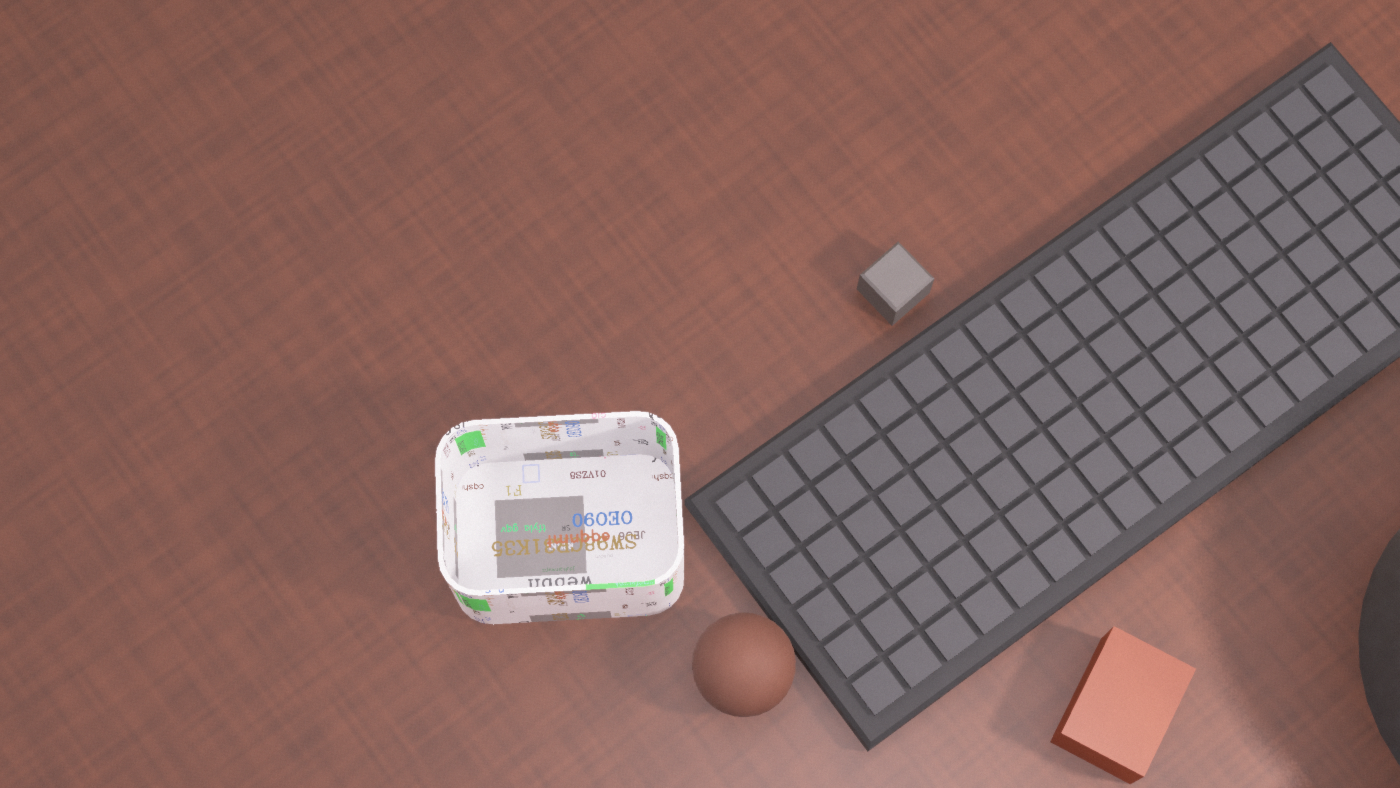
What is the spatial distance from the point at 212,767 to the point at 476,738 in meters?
0.11

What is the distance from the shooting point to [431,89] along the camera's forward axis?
103.9 cm

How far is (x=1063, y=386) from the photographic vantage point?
0.99m

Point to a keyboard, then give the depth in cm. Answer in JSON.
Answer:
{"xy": [1076, 401], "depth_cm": 98.7}

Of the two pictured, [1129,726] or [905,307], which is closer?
[1129,726]

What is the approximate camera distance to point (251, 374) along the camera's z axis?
100.4 centimetres

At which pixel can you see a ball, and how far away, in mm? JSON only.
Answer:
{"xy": [743, 664], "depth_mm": 928}

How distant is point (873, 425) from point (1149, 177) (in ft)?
0.55

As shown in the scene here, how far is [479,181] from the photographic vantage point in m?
1.03

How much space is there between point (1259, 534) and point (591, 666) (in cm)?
29.1

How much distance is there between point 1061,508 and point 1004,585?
41 mm

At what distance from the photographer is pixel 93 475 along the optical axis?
991 mm

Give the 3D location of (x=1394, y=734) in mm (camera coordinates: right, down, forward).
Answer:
(285, 140, 947)

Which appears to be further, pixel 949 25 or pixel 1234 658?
pixel 949 25

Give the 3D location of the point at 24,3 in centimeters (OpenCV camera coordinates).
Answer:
(-30.8, -17.8, 105.0)

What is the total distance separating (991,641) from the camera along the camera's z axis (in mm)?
960

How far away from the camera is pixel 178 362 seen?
1.00 m

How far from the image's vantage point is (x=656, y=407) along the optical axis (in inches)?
39.38
